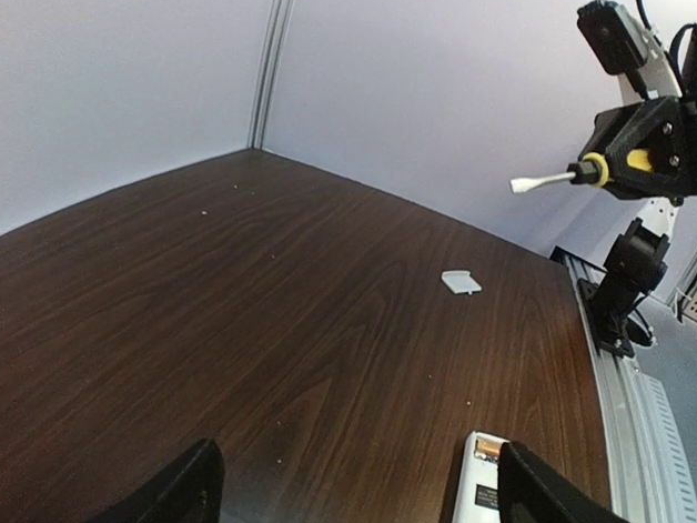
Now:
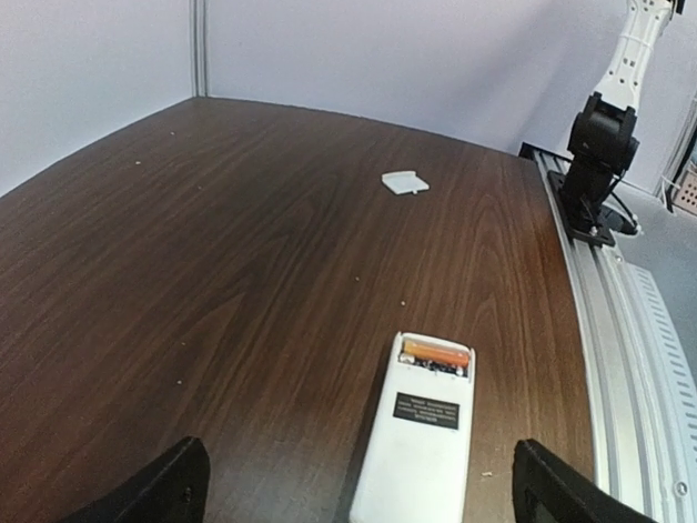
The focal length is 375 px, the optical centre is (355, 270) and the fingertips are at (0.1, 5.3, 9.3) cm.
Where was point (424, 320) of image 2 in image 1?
[486, 419]
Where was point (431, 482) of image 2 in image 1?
out of view
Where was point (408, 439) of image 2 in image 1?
out of view
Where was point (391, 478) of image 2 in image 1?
out of view
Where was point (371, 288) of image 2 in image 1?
[442, 385]
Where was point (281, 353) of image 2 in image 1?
[371, 442]
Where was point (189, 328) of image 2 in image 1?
[282, 407]
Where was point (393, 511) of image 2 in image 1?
out of view
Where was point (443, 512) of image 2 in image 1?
out of view
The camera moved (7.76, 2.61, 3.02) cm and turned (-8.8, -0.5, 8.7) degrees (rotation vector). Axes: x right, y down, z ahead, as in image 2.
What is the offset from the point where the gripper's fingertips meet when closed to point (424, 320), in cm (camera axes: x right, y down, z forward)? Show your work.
Match in image 1: (486, 419)
Lens distortion: too large to triangulate
Estimated depth ≈ 27.2 cm
Right of the camera = (x − centre x) × depth / focal length = (424 − 355) × 27.2 / 375 = 5.0 cm
Down from the camera = (y − centre y) × depth / focal length = (320 − 270) × 27.2 / 375 = 3.6 cm
Offset = (right, down, depth) − fingertips = (5.0, 3.6, 27.2) − (0.1, 5.3, 9.3) = (4.9, -1.7, 17.9) cm
Between the fingers? no
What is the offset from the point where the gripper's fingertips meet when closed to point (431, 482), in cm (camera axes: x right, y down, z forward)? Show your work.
Match in image 1: out of view, so can't triangulate
Estimated depth ≈ 16.2 cm
Right of the camera ≈ 3.7 cm
Down from the camera ≈ 10.4 cm
Offset = (right, down, depth) − fingertips = (3.7, 10.4, 16.2) − (0.1, 5.3, 9.3) = (3.6, 5.1, 6.9) cm
Between the fingers? no
